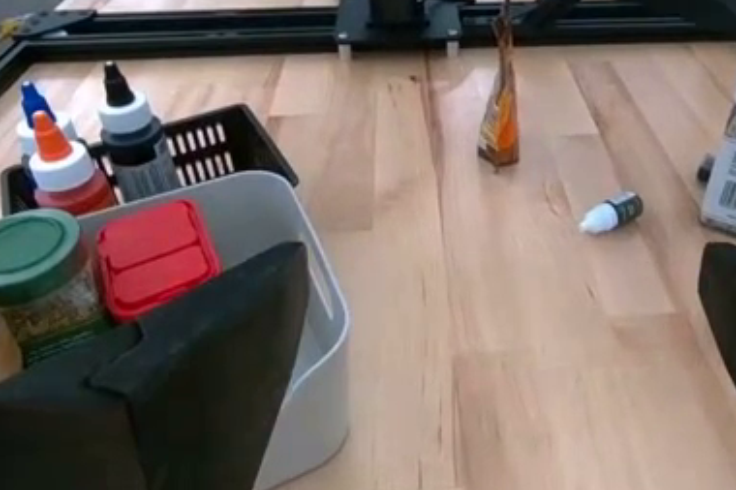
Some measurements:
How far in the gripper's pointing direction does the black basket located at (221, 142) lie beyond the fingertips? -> Approx. 33.0 centimetres
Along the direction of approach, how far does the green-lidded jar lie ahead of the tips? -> Approx. 11.8 centimetres
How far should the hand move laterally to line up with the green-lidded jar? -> Left 17.6 centimetres
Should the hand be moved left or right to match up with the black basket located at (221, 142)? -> Left
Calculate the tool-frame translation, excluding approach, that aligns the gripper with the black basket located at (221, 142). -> Left 17.7 centimetres; down 8.1 centimetres
